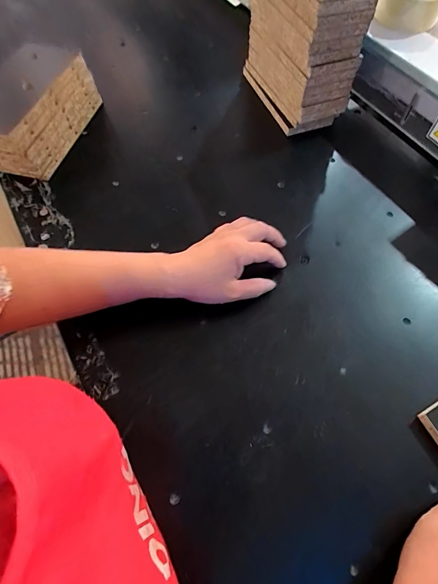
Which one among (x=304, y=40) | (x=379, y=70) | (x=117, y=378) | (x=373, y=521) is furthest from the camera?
(x=379, y=70)

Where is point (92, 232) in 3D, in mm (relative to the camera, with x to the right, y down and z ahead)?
(-173, -86, 480)

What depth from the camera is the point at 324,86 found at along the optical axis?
47.8cm

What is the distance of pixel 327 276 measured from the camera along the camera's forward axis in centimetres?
43.5

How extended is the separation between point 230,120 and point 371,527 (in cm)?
57.8

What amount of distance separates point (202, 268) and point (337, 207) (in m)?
0.253

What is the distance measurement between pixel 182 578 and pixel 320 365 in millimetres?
222

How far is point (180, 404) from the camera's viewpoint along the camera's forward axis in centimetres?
37.1

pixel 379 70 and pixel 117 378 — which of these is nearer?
pixel 117 378

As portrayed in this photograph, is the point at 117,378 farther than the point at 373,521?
Yes

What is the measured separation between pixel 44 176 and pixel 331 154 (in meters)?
0.443

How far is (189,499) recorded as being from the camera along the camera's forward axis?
33.7 centimetres

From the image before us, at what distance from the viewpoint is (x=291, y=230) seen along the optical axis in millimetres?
467

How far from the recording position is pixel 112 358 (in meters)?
0.393

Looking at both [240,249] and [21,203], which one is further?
[21,203]

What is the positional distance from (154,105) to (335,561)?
0.915 metres

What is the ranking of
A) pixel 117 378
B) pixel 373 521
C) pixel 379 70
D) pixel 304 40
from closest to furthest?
pixel 373 521
pixel 117 378
pixel 304 40
pixel 379 70

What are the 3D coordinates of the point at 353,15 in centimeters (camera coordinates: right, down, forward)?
(18.2, -37.6, 40.4)

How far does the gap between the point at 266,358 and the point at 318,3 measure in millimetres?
451

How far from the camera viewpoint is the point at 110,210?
48.2 centimetres

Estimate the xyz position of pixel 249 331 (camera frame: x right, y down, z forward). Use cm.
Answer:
(3.7, 4.4, 40.0)

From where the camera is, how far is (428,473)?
0.332 m

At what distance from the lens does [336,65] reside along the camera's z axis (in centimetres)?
45.6
